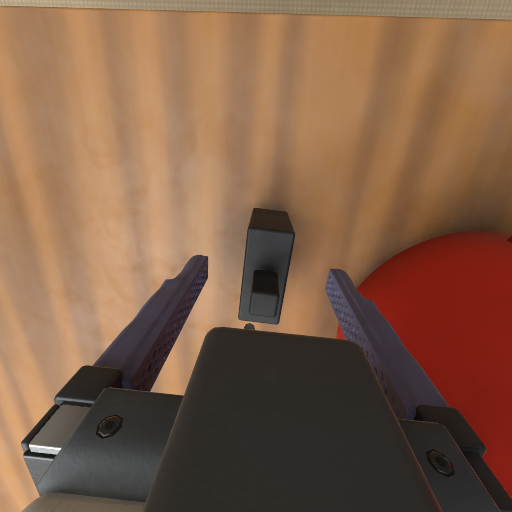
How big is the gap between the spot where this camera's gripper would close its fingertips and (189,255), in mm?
94

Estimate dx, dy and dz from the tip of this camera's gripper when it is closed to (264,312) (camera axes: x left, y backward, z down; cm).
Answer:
(0.3, 3.1, 2.0)

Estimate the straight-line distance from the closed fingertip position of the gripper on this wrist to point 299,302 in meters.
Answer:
0.090

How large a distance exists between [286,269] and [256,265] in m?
0.020

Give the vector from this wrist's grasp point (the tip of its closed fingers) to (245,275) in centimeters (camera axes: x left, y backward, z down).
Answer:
(1.5, 0.5, 0.1)

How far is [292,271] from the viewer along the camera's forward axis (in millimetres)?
232

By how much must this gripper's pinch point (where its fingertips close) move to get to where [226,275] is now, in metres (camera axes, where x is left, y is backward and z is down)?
(0.036, -0.068, 0.007)

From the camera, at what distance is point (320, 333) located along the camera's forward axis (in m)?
0.257

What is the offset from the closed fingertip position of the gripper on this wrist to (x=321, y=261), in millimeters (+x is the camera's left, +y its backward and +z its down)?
(-52, -59, -7)

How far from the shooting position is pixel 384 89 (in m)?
0.176

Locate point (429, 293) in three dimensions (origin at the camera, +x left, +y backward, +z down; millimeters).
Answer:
(-115, -163, 25)

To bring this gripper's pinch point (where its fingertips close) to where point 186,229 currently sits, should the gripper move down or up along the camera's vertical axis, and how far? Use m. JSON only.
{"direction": "up", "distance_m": 0.035}

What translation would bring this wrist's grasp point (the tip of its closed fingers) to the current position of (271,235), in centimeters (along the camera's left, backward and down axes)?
(-0.2, 1.6, -2.4)

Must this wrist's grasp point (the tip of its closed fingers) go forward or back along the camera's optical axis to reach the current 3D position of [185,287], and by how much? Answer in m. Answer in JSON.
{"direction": "back", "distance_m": 0.043}

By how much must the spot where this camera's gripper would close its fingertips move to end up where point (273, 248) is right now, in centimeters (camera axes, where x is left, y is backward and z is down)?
(-0.3, 1.3, -1.6)

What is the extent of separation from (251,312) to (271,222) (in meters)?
0.063

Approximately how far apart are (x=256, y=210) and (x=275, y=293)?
87 mm

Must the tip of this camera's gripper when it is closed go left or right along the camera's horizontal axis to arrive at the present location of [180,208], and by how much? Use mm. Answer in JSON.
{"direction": "left", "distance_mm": 73}

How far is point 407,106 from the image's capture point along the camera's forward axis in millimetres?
179

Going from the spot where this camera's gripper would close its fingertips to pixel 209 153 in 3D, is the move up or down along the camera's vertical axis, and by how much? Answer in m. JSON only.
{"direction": "up", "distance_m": 0.093}
